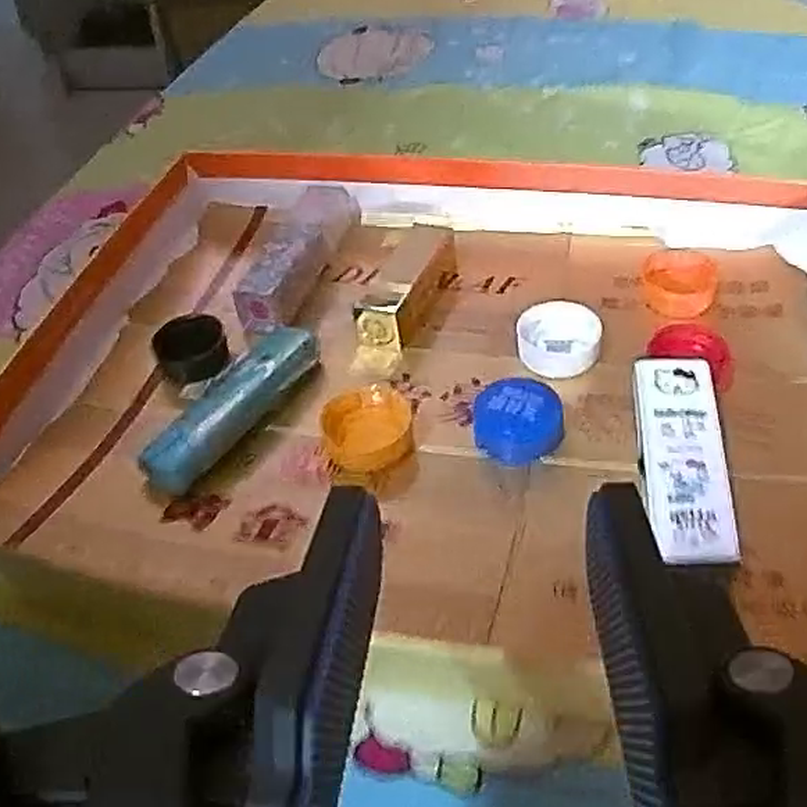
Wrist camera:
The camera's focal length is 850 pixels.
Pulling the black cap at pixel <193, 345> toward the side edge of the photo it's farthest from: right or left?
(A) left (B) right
(B)

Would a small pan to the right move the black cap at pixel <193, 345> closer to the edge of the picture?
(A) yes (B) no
(A)

